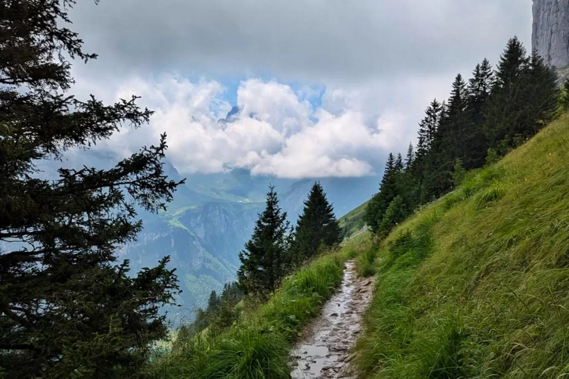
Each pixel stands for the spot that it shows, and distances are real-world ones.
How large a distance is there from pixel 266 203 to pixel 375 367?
2357 centimetres

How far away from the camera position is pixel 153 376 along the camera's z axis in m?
3.96

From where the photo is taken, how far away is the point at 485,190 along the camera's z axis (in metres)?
6.85

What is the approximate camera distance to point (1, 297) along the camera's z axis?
3738 mm

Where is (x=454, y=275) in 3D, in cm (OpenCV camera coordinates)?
(264, 133, 449)

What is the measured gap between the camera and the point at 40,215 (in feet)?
15.0

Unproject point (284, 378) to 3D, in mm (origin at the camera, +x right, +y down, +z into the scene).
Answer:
(-4, 2624, 4023)

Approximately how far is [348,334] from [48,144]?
675cm

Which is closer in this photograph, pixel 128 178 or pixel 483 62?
pixel 128 178

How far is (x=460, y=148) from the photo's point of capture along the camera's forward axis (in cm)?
3922

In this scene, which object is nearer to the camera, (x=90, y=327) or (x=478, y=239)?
(x=90, y=327)

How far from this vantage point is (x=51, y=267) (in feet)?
15.7

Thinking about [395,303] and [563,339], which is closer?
[563,339]

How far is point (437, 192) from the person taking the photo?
41.6m

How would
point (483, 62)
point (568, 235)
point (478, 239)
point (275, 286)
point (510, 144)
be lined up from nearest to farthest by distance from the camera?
1. point (568, 235)
2. point (478, 239)
3. point (275, 286)
4. point (510, 144)
5. point (483, 62)

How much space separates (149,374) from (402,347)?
11.2ft

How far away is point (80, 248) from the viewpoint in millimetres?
5270

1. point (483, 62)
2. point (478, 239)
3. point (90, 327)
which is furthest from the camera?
point (483, 62)

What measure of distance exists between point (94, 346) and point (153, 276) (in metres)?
1.56

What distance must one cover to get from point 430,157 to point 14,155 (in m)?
51.8

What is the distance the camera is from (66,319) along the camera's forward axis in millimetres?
3973

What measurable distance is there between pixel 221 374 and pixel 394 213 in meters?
34.8

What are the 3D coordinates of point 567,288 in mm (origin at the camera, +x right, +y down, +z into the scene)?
(2641, 924, 2707)
